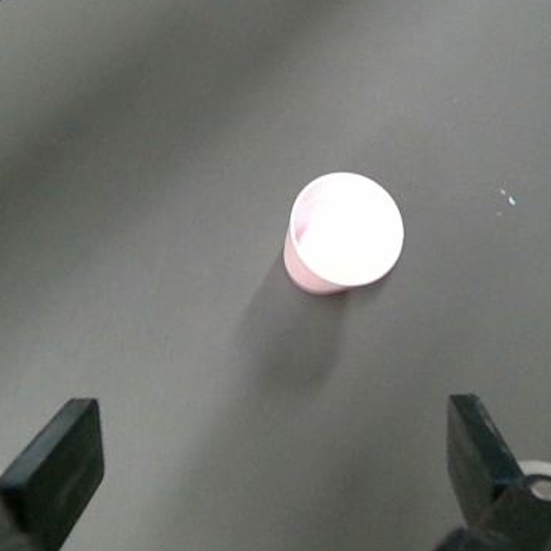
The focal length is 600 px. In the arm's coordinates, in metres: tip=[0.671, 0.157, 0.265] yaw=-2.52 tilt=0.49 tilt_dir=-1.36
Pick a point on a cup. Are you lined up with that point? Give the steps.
Cup: pixel (345, 239)
Spot straight below the gripper: (221, 434)
Gap right in the image ≈ 0.082 m
Gap up in the image ≈ 0.133 m
Image right, in the arm's axes = (cos(yaw), sin(yaw)) = (cos(-2.52), sin(-2.52)) = (-0.813, -0.582)
Image up, in the arm's axes = (-sin(yaw), cos(yaw)) = (0.582, -0.813)
Move = gap right × image right + gap up × image up = 0.082 × (-0.813, -0.582) + 0.133 × (0.582, -0.813) = (0.011, -0.156) m
Goal = tip + move = (0.671, 0.157) + (0.011, -0.156) = (0.682, 0.001) m
Length of the move = √(0.011² + (-0.156)²) = 0.156 m
Lined up (within 0.02 m)? 0.156 ≥ 0.02, so no
